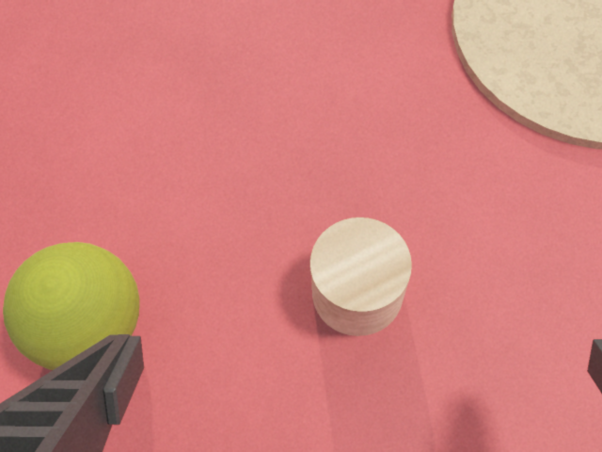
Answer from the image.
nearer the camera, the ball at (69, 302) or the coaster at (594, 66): the ball
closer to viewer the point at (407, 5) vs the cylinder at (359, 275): the cylinder at (359, 275)
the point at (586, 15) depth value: 231 mm
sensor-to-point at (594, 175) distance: 208 mm
